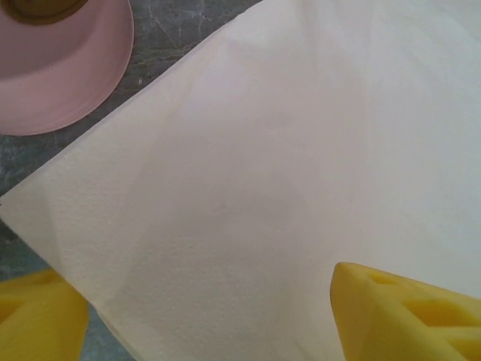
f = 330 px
Along the hand's own axes, what displacement gets it to the pink pot at (17,74)? Give it in centimeters.

6.3 cm to the left, 4.9 cm up and 3.8 cm forward

Relative to the claw's center line in the wrist camera, how far up or down is the white napkin at (309,142)? Give it in centimeters.

1.7 cm up

Gripper needs to go left or right to reach the white napkin at (309,142)?

Right

Report the distance the white napkin at (309,142) lies ahead of the fingertips along the gripper's heading. Give it in centimeters.

Roughly 5.6 cm

